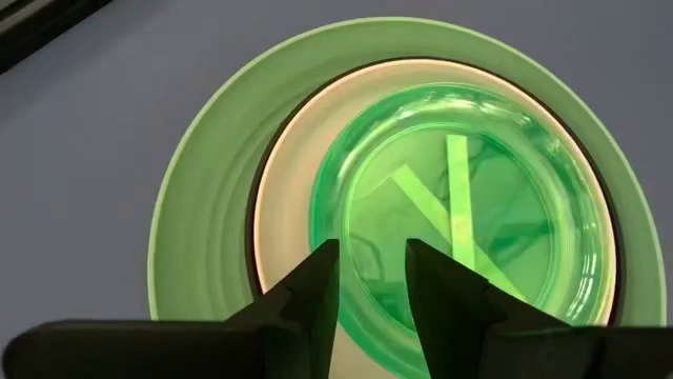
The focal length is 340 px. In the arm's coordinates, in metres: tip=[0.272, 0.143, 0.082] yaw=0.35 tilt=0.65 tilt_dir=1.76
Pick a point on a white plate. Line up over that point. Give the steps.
White plate: at (288, 179)
Spot straight below the gripper: (344, 268)
Offset right in the image ~ -0.029 m
Offset up in the image ~ 0.044 m
Image right, in the arm's axes = (cos(yaw), sin(yaw)) = (cos(0.35), sin(0.35)) = (0.939, 0.343)
Image up, in the arm's axes = (-sin(yaw), cos(yaw)) = (-0.343, 0.939)
Move = offset right * image right + offset up * image up = -0.029 * (0.939, 0.343) + 0.044 * (-0.343, 0.939) = (-0.042, 0.031) m
Goal = tip + move = (0.272, 0.143) + (-0.042, 0.031) = (0.230, 0.174) m
Length of the move = sqrt((-0.042)**2 + 0.031**2) = 0.052 m
Lined up to begin with (within 0.02 m)? 0.052 >= 0.02, so no
